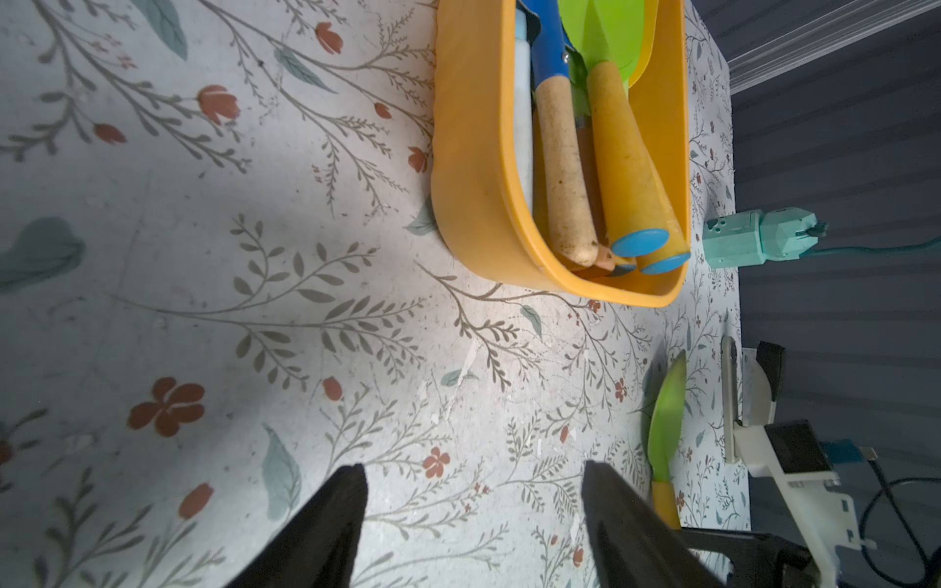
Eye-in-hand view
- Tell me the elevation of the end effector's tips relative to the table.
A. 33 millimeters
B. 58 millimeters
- B
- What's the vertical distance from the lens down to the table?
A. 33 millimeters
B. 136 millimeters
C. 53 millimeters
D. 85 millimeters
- B
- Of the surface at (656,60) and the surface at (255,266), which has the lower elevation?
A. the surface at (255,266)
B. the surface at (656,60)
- A
